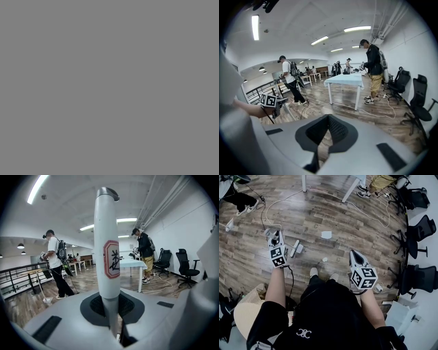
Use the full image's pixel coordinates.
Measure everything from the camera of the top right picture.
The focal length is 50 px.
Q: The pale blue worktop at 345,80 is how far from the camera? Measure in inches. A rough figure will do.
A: 40 inches, roughly.
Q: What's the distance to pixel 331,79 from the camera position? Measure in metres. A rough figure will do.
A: 1.26 metres.
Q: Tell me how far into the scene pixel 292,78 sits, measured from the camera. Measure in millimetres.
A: Depth: 1237 millimetres.
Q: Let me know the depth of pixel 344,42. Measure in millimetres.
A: I'd say 3674 millimetres.
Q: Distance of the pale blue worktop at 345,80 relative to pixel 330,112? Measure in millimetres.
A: That's roughly 860 millimetres.
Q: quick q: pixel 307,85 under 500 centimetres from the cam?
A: yep
